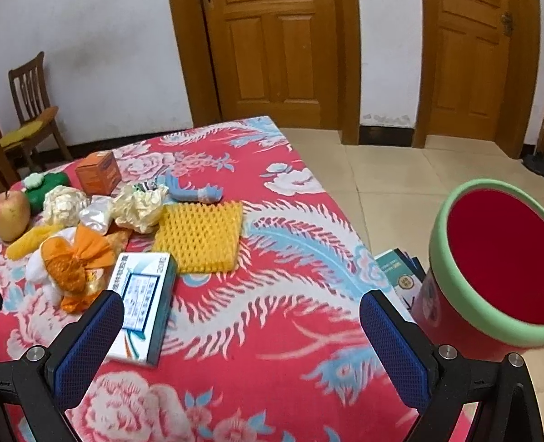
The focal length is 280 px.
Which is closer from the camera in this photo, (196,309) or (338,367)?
(338,367)

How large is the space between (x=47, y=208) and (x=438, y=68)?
197.8 centimetres

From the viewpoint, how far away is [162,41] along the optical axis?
123.5cm

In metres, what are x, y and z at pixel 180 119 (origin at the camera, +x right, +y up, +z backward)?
(-0.552, 0.619, -1.572)

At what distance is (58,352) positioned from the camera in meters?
0.057

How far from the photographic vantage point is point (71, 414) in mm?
125

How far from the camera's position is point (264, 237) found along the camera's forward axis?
0.840 feet

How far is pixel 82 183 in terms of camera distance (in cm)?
32.0

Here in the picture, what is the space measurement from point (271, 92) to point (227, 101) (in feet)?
0.982

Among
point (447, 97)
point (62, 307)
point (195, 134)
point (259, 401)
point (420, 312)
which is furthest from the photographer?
point (447, 97)

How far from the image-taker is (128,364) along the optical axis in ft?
0.538

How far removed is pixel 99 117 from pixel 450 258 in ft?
6.643

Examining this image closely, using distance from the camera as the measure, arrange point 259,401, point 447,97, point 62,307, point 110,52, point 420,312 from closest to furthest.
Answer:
point 259,401 < point 62,307 < point 420,312 < point 110,52 < point 447,97

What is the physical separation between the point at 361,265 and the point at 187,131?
0.390 meters

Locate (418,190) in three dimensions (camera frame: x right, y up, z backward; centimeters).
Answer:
(70.5, 14.1, -121.5)

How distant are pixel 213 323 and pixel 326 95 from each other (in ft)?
5.537

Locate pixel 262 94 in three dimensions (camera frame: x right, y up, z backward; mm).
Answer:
(-52, 810, -1675)

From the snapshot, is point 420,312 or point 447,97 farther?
point 447,97

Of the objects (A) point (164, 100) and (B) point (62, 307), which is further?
(A) point (164, 100)

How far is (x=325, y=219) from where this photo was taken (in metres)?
0.268

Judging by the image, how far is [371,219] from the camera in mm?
1094

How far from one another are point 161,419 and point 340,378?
11.6cm

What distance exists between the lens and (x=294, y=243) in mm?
247
